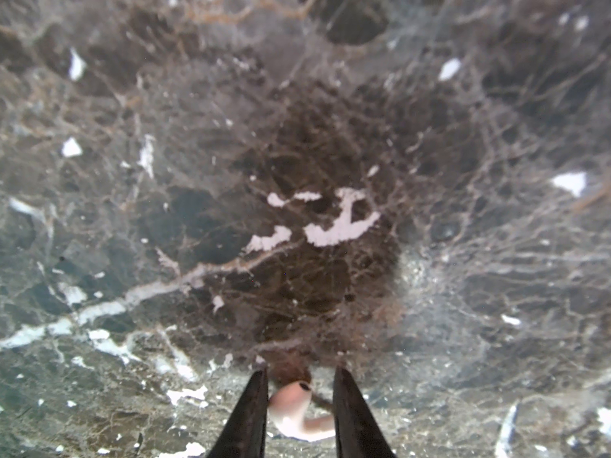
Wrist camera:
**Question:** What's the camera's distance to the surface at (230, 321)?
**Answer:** 3.5 in

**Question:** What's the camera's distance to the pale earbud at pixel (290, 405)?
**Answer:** 3.6 in

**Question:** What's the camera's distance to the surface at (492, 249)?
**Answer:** 2.9 in

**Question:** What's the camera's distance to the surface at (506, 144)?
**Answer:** 2.5 in

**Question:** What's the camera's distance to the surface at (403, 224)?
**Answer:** 2.9 in

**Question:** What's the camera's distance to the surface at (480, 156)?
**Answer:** 2.6 in

